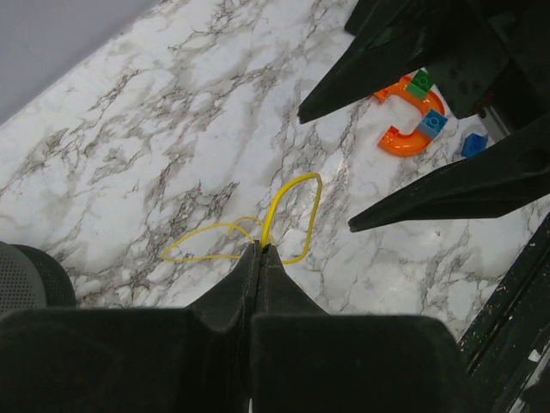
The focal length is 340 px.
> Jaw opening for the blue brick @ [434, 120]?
32 millimetres
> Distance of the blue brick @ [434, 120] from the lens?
495 millimetres
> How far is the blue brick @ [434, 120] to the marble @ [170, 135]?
397 millimetres
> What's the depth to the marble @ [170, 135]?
515 millimetres
